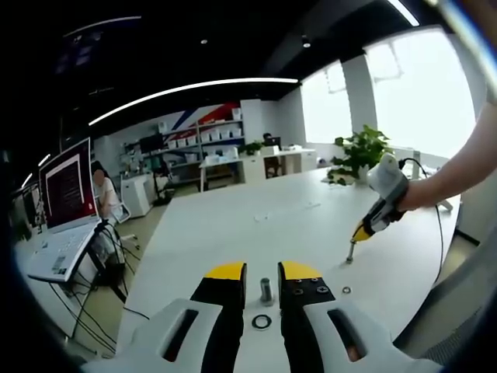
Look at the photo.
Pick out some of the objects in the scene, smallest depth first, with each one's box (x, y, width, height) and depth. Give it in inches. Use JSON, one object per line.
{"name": "white desk", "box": [126, 169, 314, 204], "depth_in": 23.3}
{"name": "green potted plant", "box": [328, 124, 63, 61], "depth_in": 30.6}
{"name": "white desk", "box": [199, 148, 118, 45], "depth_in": 121.9}
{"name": "white cabinet", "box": [240, 156, 26, 27], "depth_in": 121.9}
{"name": "green potted plant", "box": [239, 141, 24, 14], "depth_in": 136.7}
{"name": "white storage bin", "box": [200, 132, 10, 11], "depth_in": 200.0}
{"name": "white storage bin", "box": [210, 129, 11, 12], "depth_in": 202.6}
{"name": "white storage bin", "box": [186, 153, 11, 10], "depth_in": 204.1}
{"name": "white storage bin", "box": [221, 130, 10, 10], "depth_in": 207.1}

